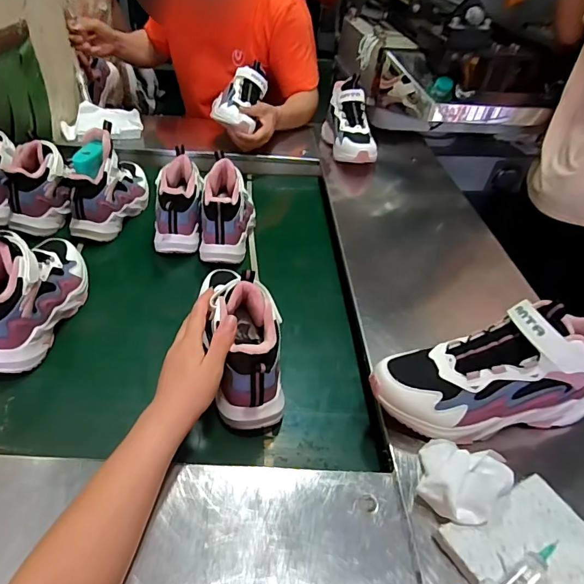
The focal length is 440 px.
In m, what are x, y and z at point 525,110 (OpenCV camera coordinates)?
(0.548, -0.426, 1.160)

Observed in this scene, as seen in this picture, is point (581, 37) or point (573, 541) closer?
point (573, 541)

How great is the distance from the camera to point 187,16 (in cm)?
118.6

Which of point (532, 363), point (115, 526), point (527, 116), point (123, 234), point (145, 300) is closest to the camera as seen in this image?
point (115, 526)

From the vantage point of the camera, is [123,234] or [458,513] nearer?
[458,513]

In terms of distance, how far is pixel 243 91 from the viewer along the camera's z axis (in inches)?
41.22

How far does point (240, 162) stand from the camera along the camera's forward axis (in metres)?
1.051

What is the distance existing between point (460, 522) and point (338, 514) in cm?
10.8

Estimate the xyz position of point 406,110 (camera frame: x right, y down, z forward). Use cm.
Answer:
(26.4, -42.8, 112.9)

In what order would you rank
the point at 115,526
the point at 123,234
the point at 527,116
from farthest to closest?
the point at 527,116
the point at 123,234
the point at 115,526

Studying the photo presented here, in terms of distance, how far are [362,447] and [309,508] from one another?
0.412ft

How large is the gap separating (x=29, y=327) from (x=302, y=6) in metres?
1.032

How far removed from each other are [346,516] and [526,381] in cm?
23.1

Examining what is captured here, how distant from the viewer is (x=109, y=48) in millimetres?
1154

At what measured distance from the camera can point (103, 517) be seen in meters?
0.324

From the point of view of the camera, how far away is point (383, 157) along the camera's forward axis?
1.239m

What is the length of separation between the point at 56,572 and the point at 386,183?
1159mm

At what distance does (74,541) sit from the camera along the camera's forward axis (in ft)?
0.987

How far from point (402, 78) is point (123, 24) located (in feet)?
3.533

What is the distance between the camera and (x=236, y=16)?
44.15 inches

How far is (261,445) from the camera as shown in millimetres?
496

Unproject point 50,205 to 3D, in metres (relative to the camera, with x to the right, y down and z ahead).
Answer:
(-0.436, -0.152, 0.755)
